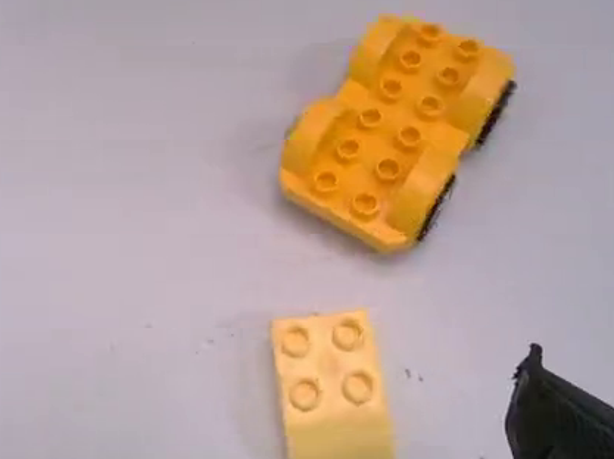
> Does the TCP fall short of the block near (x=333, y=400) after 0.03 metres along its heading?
yes
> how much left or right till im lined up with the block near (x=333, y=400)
3 centimetres to the right
